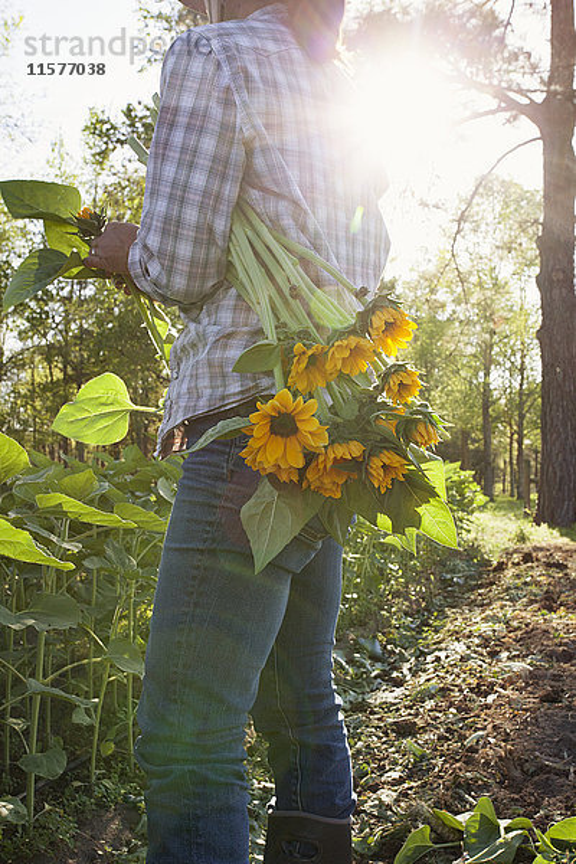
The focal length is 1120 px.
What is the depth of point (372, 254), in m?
1.928
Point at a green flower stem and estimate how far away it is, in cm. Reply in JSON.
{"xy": [35, 727], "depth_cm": 238.4}
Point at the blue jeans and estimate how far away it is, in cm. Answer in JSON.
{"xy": [235, 671], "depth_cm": 168.0}
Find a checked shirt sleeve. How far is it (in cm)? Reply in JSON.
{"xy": [189, 180], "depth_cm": 169.0}
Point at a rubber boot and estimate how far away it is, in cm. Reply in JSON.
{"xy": [307, 838], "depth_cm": 189.9}
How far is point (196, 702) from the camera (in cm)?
165.9
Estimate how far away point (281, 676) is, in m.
1.916
